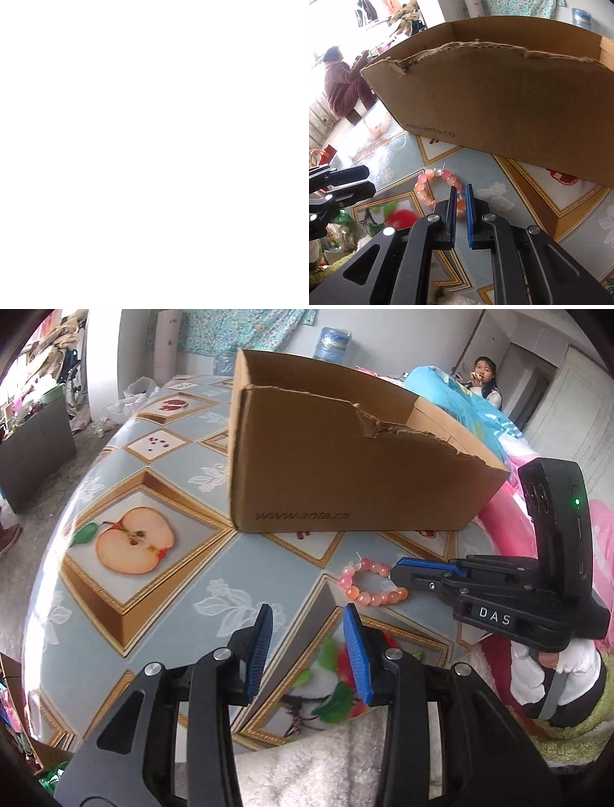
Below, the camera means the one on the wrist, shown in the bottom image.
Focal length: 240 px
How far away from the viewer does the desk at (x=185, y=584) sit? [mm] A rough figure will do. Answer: Around 143mm.
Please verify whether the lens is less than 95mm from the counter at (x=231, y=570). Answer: no
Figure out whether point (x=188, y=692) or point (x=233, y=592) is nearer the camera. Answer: Point (x=188, y=692) is closest.
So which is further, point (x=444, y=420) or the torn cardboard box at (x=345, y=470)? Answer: The farther one is point (x=444, y=420).
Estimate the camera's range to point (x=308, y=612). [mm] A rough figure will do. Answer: I'd say 159mm.
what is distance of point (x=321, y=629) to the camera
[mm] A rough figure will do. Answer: Its depth is about 153mm.
